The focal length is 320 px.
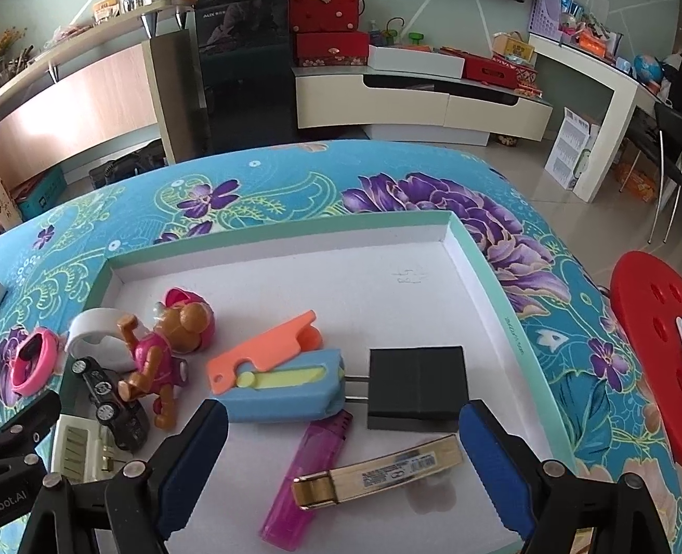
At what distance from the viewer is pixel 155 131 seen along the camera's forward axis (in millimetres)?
1256

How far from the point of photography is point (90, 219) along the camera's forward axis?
0.946 feet

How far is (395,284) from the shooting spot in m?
0.23

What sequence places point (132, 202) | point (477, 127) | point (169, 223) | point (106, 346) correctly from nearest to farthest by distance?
point (106, 346)
point (169, 223)
point (132, 202)
point (477, 127)

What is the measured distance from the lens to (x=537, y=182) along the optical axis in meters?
1.29

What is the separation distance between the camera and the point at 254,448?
147 mm

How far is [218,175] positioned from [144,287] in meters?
0.16

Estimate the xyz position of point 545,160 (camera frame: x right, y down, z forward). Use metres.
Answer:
(1.170, -0.718, 1.492)

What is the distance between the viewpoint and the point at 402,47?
1115 millimetres

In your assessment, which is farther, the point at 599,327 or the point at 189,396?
the point at 599,327

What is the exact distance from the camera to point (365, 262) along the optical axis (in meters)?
0.24

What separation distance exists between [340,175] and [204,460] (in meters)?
0.29

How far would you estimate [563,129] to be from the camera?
117.7 cm

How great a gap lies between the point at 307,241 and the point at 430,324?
0.359 feet

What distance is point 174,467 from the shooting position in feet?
0.21

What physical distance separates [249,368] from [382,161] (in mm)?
274

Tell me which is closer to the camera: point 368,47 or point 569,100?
point 368,47

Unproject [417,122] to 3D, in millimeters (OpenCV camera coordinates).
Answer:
(332, -690, 1262)

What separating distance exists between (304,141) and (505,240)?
125.0cm

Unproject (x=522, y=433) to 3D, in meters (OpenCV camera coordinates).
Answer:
(0.108, 0.089, 0.149)

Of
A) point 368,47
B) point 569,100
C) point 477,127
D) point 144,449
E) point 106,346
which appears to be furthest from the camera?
point 569,100

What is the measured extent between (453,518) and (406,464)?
0.158ft

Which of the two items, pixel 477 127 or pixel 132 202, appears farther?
pixel 477 127
